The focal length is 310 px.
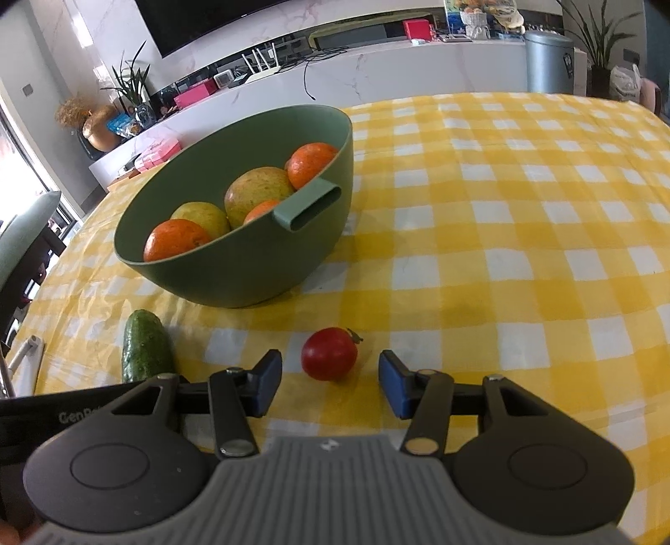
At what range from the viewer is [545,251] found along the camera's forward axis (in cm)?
17.8

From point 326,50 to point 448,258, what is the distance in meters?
1.777

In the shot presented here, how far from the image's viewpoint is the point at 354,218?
0.250m

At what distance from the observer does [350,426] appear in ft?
0.490

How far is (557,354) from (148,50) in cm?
236.2

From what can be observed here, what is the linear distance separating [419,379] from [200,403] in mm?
69

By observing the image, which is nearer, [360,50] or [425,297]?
[425,297]

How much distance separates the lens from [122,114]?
165.5 cm

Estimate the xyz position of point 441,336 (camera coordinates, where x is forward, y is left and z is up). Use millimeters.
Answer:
(166, -62, -30)

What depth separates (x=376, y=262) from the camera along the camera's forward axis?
214 millimetres

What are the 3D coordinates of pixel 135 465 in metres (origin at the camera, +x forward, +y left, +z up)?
(0.044, 0.038, -0.035)

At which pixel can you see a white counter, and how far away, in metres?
[376, 71], 1.274 metres

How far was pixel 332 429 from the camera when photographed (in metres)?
0.151

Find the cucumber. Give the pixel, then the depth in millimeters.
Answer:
(144,345), 180 millimeters

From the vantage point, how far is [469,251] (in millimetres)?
196

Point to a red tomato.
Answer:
(329, 354)

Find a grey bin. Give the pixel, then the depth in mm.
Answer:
(548,63), 855 mm

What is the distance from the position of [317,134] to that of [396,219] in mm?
99

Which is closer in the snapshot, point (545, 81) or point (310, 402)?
point (310, 402)

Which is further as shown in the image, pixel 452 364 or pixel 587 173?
pixel 587 173

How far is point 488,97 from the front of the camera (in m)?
0.353
